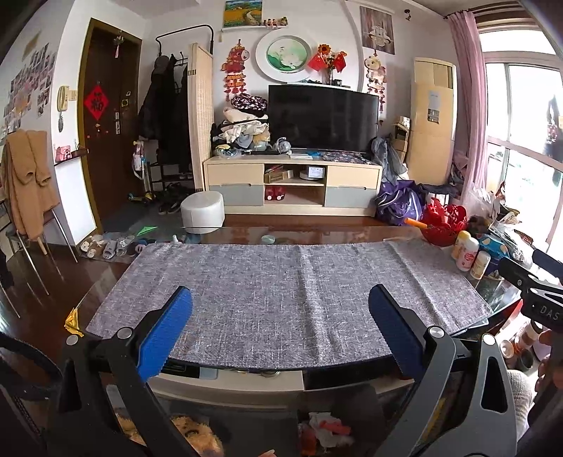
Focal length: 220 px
> Camera distance of the point at (145, 225)? Tell me briefly.
Around 1.6 m.
> distance the point at (237, 116) and the grey cloth mat at (282, 281)
Answer in a sentence.
My estimate is 1.7 m.
> Find which of the point at (190, 110) and the grey cloth mat at (282, 281) lies farther from the camera. Answer in a sentence.
The point at (190, 110) is the more distant one.
> Report the depth value at the point at (237, 116). Answer in a sentence.
I'd estimate 1.7 m.
> Guess how far the point at (323, 219) is from the lens. Answer in a sentence.
That's 1.8 m.
> Let me know the depth of the point at (201, 262). Answer in a sentence.
I'd say 0.6 m.
